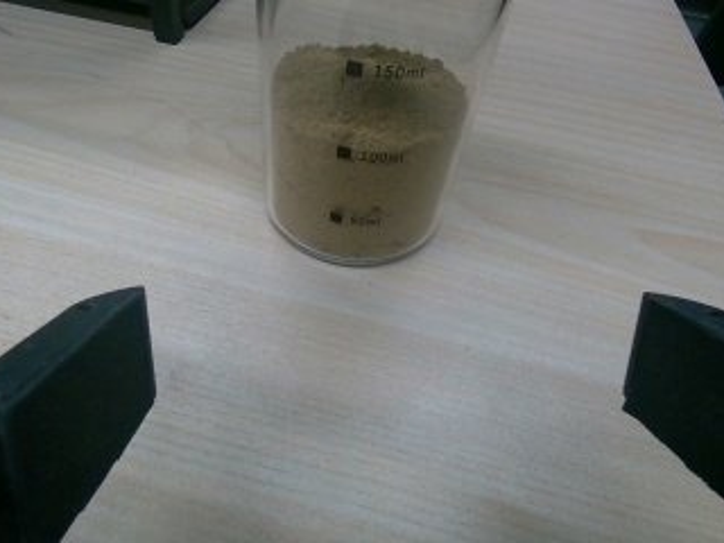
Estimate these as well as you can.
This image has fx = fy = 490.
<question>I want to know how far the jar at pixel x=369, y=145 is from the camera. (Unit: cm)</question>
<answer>12.3</answer>
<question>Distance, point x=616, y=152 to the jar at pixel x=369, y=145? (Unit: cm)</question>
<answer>14.1</answer>
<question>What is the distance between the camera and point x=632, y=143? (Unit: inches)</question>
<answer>8.6</answer>
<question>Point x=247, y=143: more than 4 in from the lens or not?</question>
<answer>yes</answer>
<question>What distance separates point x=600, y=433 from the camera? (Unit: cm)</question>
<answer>12.7</answer>
